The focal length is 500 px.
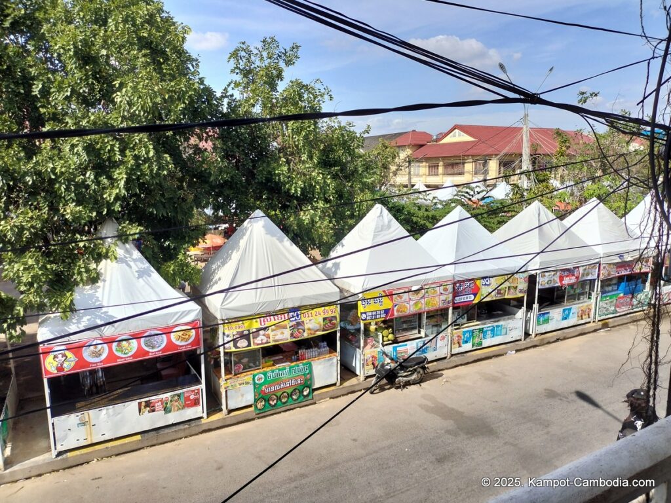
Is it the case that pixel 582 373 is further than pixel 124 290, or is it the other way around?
pixel 582 373

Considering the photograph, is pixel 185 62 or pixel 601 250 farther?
pixel 601 250

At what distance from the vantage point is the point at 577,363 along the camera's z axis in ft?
44.3

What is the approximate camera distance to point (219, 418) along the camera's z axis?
1032 centimetres

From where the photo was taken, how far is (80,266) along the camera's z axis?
9.23 metres

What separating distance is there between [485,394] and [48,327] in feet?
30.4

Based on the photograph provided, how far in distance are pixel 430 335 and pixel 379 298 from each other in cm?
244

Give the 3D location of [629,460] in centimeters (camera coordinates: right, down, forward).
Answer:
(94, 67, 159)

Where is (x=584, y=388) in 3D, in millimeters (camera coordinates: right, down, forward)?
(5900, 3249, 11742)

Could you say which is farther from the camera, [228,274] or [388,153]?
[388,153]

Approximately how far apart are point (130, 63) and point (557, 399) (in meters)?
11.8

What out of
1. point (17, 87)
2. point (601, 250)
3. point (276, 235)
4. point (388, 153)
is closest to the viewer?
point (17, 87)

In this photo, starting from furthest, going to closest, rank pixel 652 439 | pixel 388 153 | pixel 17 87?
pixel 388 153 → pixel 17 87 → pixel 652 439

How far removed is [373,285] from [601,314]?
950 centimetres

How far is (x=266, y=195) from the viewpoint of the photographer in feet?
44.1

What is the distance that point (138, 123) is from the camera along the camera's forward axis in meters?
9.67

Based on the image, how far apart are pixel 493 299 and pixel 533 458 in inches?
253

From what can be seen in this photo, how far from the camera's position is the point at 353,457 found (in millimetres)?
8930

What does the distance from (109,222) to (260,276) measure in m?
3.27

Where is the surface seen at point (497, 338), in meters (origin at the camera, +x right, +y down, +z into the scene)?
(4.74, 2.57, 14.55)

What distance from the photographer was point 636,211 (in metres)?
18.6

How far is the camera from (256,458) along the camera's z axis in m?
9.04

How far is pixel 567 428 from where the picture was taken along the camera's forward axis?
980cm
